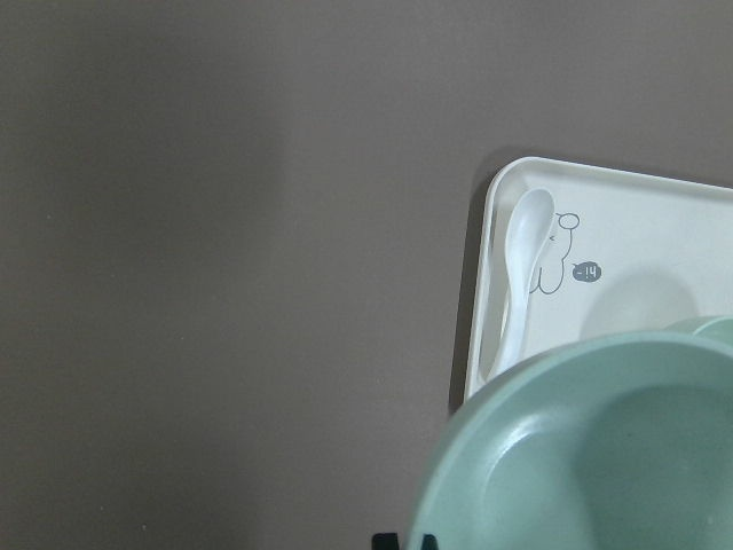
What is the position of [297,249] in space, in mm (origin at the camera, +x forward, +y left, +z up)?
(339, 44, 18)

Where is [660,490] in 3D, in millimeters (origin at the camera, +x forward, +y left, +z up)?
(198, -110, -80)

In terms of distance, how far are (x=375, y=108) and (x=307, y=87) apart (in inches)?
1.80

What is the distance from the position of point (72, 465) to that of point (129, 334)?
0.08m

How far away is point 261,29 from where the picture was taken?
1.036ft

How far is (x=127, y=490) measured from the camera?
0.32 m

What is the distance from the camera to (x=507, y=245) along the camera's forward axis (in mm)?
376

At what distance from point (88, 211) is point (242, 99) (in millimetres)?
109

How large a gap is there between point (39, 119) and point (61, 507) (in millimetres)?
220

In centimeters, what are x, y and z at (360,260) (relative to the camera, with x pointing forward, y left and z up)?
(35.5, 0.4, 1.1)

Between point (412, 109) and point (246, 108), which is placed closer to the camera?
point (246, 108)

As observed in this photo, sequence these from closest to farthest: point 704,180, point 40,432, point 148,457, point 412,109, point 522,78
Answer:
1. point 40,432
2. point 148,457
3. point 412,109
4. point 522,78
5. point 704,180

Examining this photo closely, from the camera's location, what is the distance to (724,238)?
0.47 m

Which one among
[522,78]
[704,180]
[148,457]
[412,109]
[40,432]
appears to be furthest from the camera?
[704,180]

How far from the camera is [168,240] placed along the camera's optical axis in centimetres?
31.2

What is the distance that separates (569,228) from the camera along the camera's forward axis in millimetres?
409

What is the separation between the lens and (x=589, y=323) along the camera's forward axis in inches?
16.79

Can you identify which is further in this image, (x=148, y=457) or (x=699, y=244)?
(x=699, y=244)

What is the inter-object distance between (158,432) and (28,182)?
16.0 cm

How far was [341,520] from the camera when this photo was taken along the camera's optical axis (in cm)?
37.3

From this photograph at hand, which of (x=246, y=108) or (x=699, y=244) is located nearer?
(x=246, y=108)

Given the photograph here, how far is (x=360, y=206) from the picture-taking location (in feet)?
1.15

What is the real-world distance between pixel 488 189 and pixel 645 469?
8.82 inches
